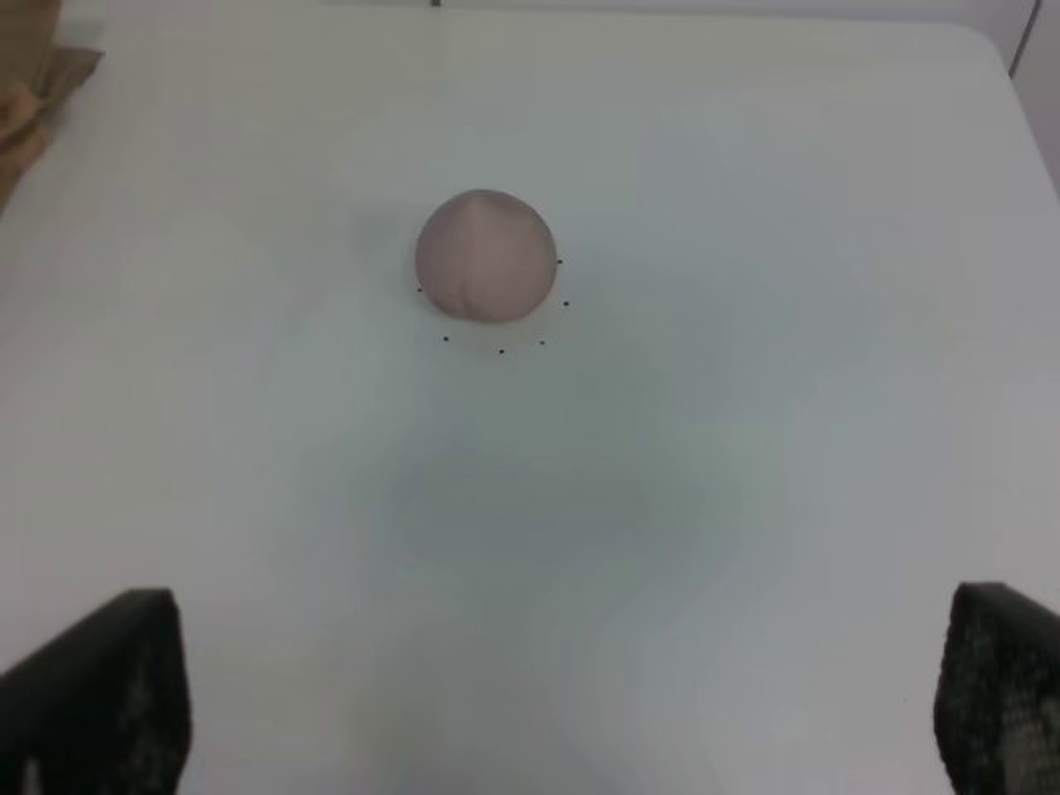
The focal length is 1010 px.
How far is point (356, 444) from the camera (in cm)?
45.2
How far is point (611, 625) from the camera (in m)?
0.400
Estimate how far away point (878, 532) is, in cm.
43.3
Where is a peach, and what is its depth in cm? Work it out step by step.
Position in the image: (482, 252)
Opposite edges: (415, 247), (555, 264)
Size in the image = √((555 - 415)² + (264 - 247)²) = 141 px
True size ≈ 6.8 cm
Depth = focal length · true size / size in the image = 1010 · 6.8 / 141 = 48.7 cm
